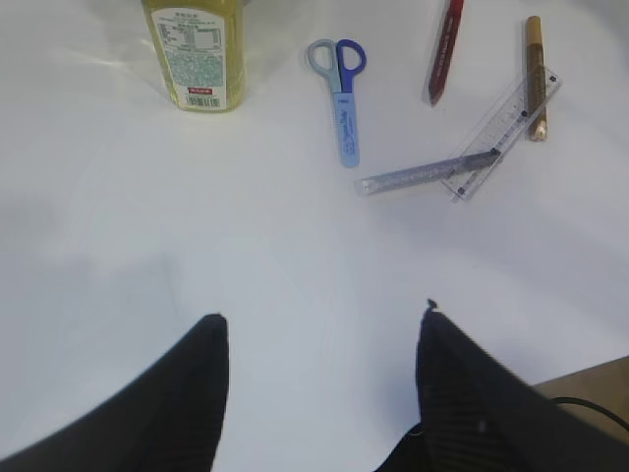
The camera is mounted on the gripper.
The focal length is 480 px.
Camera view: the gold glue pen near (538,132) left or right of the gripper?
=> Right
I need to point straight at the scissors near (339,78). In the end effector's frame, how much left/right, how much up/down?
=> 1.7 cm right; 3.5 cm up
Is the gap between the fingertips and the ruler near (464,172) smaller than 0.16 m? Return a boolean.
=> False
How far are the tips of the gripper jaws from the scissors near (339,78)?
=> About 34.8 cm
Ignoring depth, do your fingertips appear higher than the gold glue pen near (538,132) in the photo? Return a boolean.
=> False
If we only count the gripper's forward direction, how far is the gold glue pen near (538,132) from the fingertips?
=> About 33.5 cm
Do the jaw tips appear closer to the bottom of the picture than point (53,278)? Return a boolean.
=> True
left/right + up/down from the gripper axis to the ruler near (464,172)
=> 12.5 cm right; 4.0 cm down
